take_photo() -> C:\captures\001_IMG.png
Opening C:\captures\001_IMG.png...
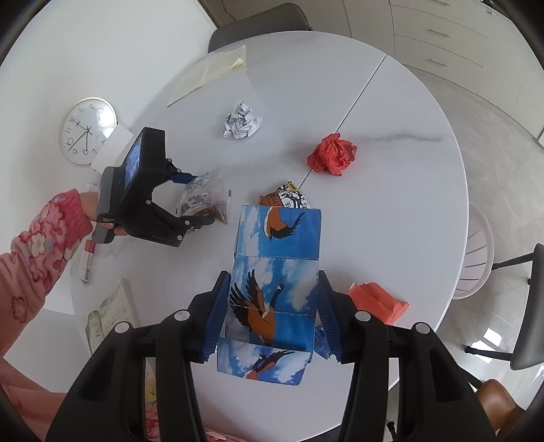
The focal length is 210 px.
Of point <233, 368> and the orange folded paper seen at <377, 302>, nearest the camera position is point <233, 368>.
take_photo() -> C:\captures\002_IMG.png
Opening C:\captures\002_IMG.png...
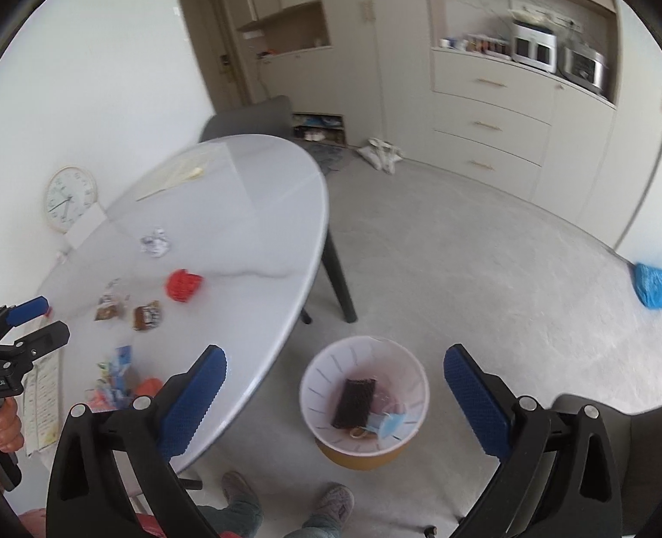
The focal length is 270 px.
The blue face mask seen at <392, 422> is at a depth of 22.2 inches.
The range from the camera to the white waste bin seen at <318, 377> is 22.1 inches.
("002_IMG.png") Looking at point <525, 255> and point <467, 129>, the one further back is point <467, 129>.
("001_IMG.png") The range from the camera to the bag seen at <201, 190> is 11.7 inches.
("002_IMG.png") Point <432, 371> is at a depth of 38.3 inches.
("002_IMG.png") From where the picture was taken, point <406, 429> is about 18.3 inches away.
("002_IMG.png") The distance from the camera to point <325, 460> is 31.9 inches.
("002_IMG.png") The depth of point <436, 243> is 55.1 inches.
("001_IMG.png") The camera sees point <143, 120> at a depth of 24.7 inches.
